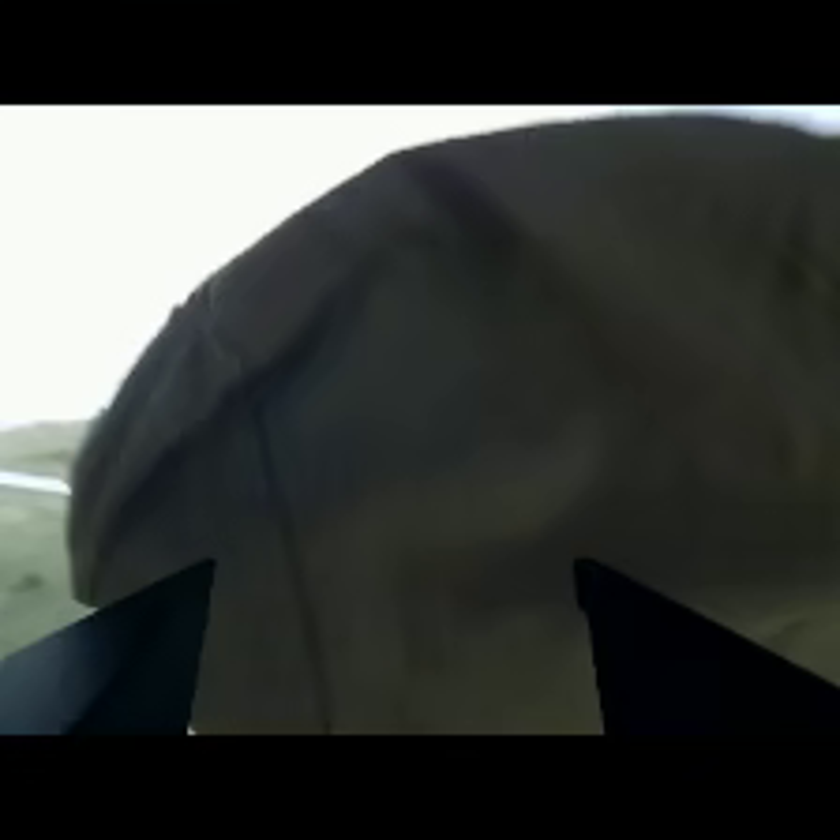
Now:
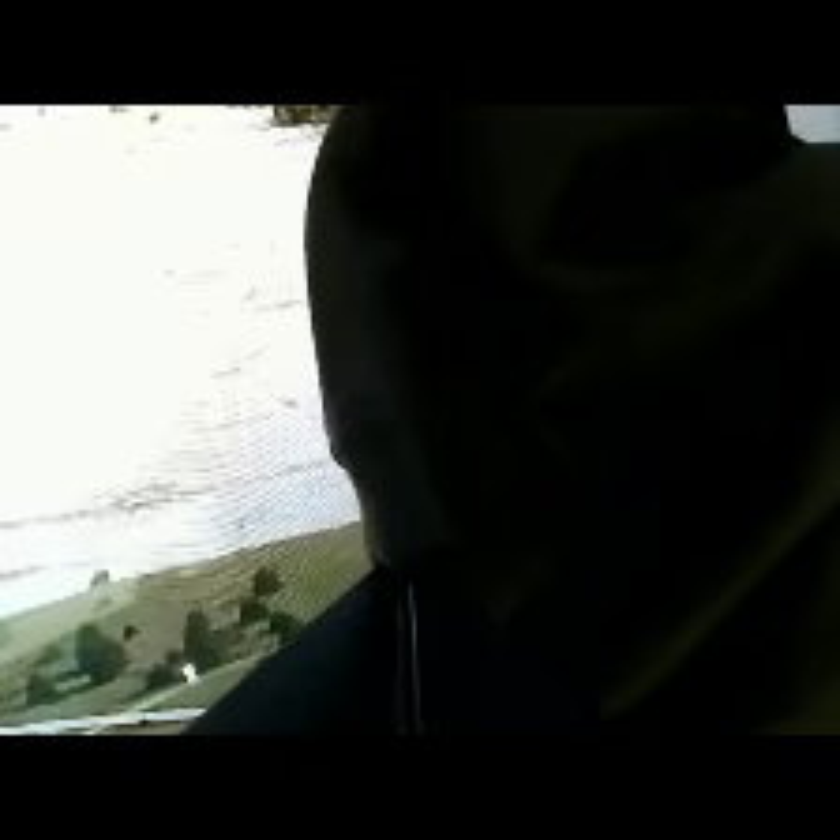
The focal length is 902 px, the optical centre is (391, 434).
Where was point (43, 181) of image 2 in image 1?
out of view
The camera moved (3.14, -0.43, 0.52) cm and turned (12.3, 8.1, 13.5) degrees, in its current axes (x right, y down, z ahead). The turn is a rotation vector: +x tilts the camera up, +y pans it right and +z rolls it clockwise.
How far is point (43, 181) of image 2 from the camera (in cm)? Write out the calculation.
Match in image 1: out of view, so can't triangulate
Depth by eye ≈ 17.3 cm
